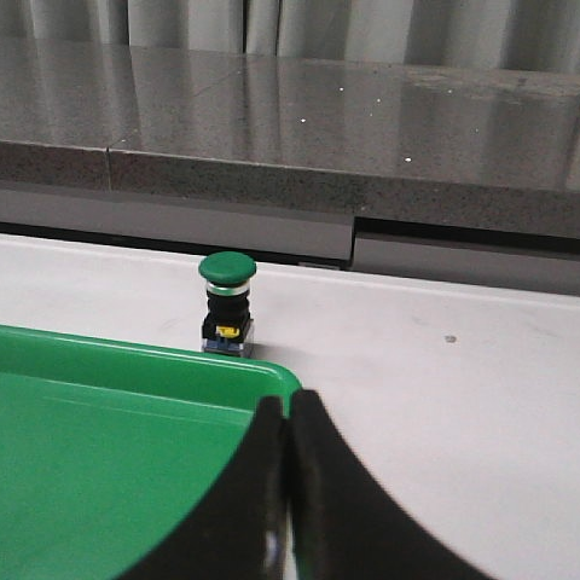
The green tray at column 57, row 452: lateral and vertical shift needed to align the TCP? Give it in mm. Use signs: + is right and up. (-133, -144)
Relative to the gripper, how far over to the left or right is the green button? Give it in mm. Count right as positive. -40
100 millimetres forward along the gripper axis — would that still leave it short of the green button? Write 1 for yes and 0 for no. 1
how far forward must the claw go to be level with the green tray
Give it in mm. 187
